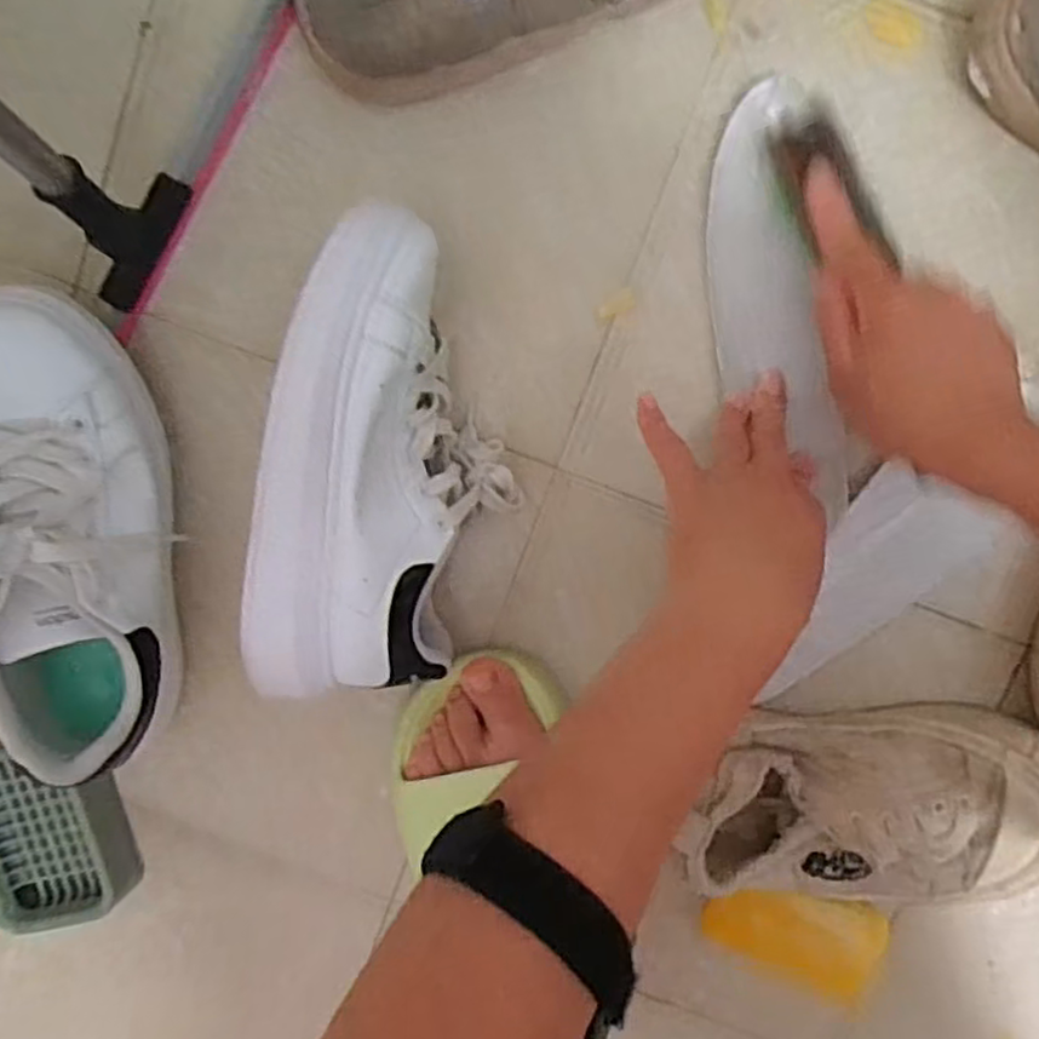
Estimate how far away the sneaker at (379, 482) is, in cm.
44.7
